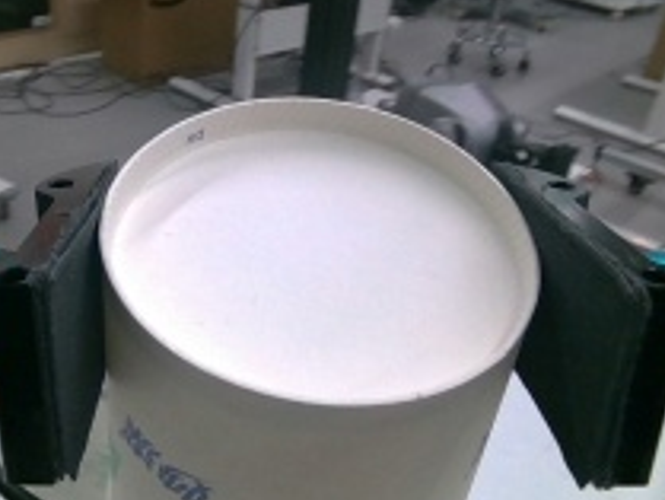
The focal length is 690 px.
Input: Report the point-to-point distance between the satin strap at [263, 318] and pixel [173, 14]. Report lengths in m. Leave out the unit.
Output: no satin strap in this image
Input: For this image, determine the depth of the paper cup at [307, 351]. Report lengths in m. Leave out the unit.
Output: 0.07
